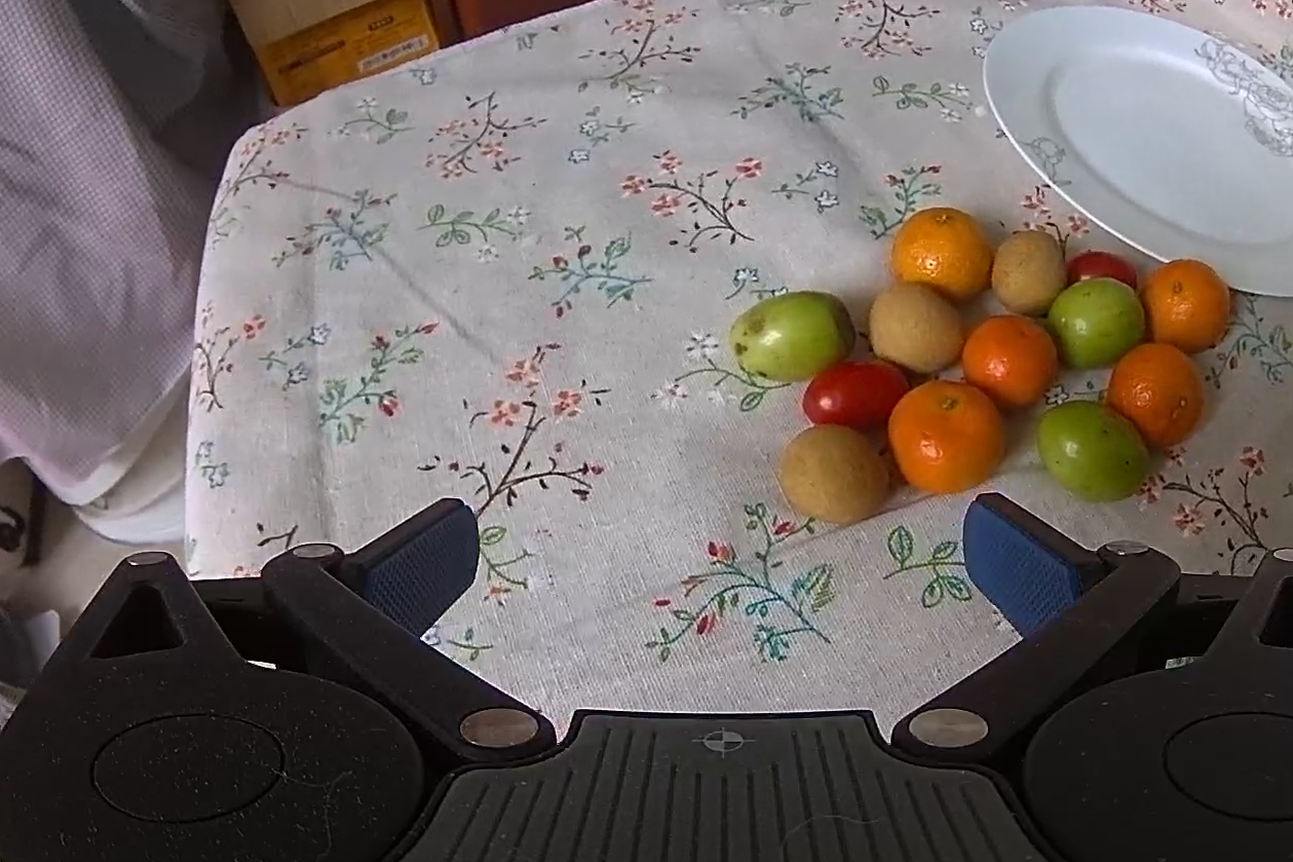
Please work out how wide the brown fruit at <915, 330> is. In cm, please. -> 3.0 centimeters
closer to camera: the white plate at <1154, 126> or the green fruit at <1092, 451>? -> the green fruit
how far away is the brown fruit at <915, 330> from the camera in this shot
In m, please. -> 0.227 meters
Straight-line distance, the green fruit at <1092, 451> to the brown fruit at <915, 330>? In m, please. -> 0.065 meters
